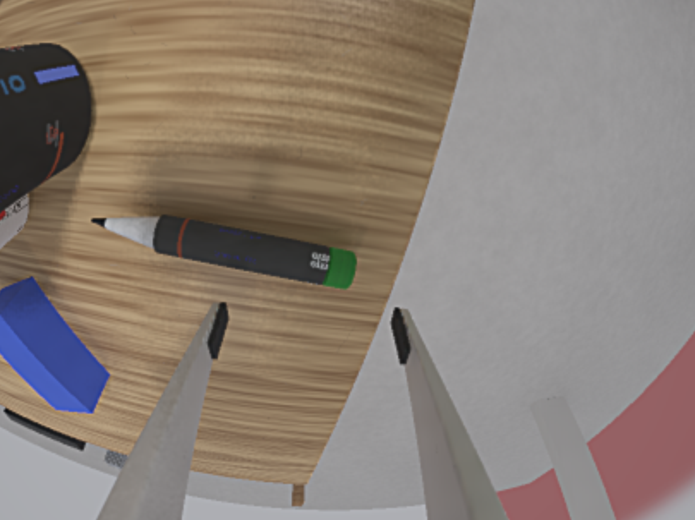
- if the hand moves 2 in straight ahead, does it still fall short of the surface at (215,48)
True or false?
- false
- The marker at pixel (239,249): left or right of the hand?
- Left.
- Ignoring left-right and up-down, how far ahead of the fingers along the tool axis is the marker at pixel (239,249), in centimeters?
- The marker at pixel (239,249) is 1.2 cm ahead.
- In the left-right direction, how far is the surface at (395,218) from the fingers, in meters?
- 0.032 m right or so.
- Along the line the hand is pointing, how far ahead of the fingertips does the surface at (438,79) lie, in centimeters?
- 2.5 cm along the approach axis.
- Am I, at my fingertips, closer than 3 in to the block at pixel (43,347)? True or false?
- false
